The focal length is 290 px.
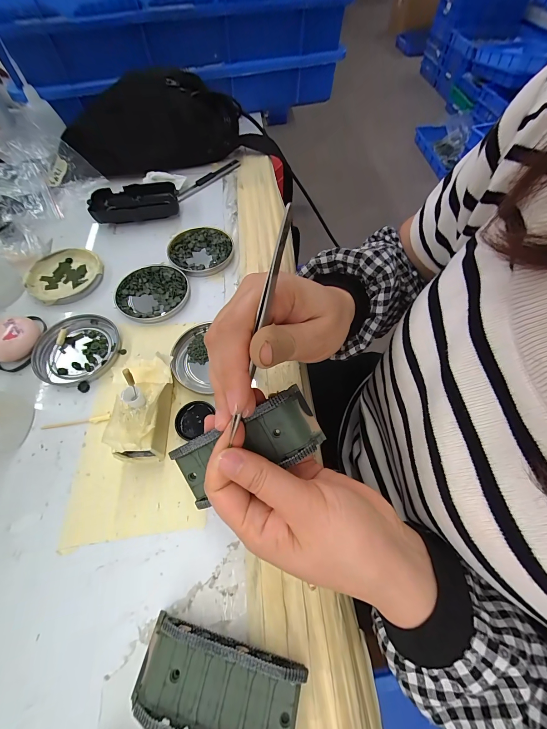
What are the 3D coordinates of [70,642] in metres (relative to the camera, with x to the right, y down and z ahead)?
(-0.132, 0.181, 0.188)

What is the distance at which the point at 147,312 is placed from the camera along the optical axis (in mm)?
317

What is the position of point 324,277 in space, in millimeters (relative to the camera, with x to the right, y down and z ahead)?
(43, -74, 248)

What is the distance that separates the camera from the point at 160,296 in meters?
0.324

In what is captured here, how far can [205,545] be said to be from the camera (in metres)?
0.213

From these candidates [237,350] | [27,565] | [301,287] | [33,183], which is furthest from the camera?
[33,183]

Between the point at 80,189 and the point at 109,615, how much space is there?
1.674 feet

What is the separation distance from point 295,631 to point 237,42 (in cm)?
74.0

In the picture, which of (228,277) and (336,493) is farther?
(228,277)

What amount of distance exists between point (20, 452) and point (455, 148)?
2.611m

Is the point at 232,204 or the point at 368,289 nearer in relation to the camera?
the point at 368,289

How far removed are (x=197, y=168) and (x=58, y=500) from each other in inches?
18.61

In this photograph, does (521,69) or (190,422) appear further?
(521,69)

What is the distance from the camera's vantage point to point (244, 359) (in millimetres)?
147

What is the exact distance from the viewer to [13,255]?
0.327m

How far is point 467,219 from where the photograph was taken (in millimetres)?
223

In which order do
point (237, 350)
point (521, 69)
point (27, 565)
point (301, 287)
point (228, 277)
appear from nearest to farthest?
point (237, 350) < point (301, 287) < point (27, 565) < point (228, 277) < point (521, 69)

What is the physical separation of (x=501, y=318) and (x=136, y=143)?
0.529 meters

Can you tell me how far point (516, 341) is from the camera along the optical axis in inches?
6.38

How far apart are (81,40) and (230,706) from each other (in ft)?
2.409

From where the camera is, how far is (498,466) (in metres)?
0.155

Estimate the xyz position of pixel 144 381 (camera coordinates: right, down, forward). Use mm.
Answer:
(-107, 14, 240)

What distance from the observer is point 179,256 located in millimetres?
357
